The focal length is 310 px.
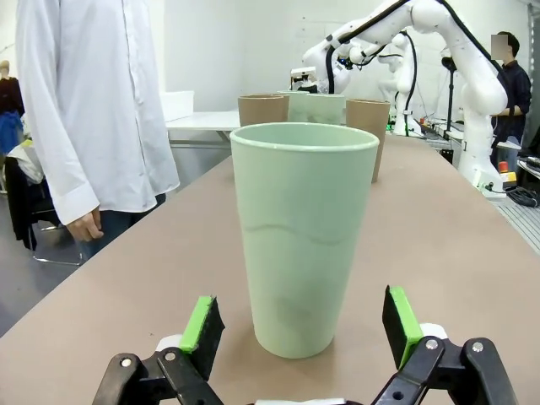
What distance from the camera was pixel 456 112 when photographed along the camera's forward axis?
285.4 centimetres

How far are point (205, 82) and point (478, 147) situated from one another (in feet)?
7.430

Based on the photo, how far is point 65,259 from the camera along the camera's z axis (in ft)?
5.865

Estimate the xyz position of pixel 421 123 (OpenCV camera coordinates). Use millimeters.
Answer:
(1303, -731, 2361)

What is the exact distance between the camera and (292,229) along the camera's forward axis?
0.521ft

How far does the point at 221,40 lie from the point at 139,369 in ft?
10.219

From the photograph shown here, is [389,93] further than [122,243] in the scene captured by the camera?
Yes

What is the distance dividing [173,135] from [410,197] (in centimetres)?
123.7

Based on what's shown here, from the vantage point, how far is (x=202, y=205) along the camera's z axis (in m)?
0.482

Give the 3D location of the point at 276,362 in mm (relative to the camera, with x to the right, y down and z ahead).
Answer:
(4, 115, 210)

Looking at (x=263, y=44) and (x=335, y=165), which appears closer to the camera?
(x=335, y=165)

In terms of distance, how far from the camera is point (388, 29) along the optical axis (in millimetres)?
776

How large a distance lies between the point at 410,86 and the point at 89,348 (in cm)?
216.6

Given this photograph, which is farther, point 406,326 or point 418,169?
point 418,169

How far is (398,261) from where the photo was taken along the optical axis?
0.328 meters

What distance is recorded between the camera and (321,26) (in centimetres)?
315.4

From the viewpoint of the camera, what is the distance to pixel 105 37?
1.803ft

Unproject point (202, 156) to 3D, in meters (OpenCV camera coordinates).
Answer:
(-0.534, -0.408, 2.358)

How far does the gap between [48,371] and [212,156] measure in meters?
2.292

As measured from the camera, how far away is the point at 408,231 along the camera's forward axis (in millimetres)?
394

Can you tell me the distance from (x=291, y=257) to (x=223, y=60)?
3.058 meters

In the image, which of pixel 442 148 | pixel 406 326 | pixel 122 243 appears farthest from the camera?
pixel 442 148

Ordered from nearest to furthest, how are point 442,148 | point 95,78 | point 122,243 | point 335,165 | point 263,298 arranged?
1. point 335,165
2. point 263,298
3. point 122,243
4. point 95,78
5. point 442,148
